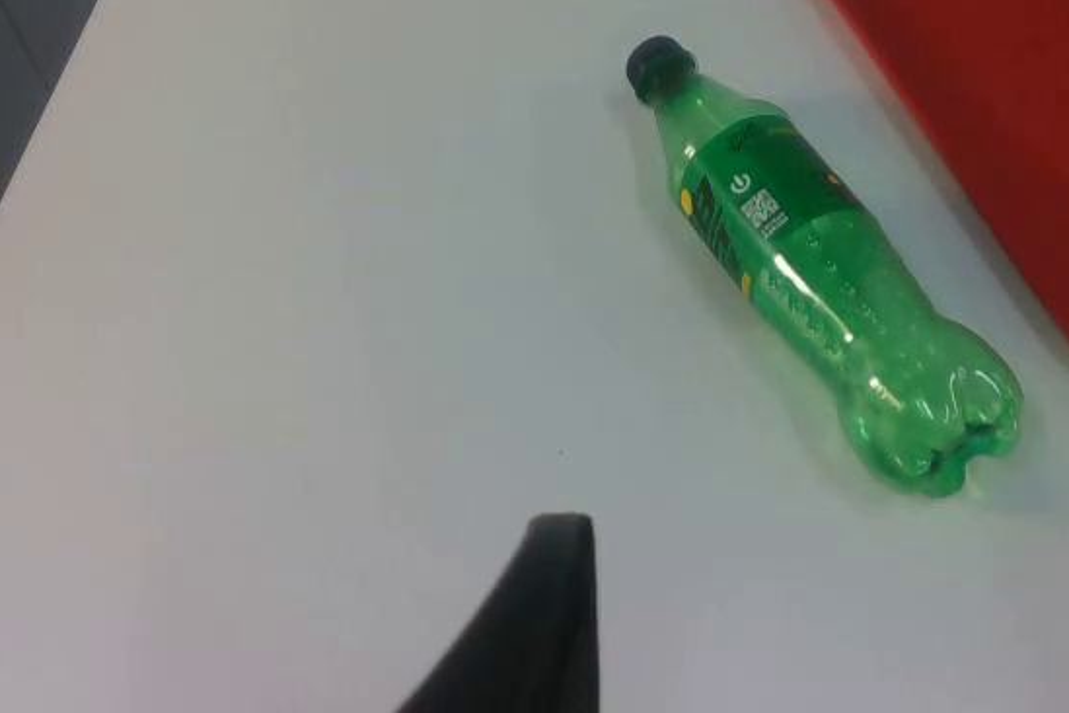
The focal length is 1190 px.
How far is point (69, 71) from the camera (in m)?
0.60
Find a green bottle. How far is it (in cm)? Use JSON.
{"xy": [927, 400], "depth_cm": 40.8}
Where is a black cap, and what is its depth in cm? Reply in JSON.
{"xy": [661, 51], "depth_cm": 53.7}
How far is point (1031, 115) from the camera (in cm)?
55.5
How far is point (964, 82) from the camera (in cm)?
57.1
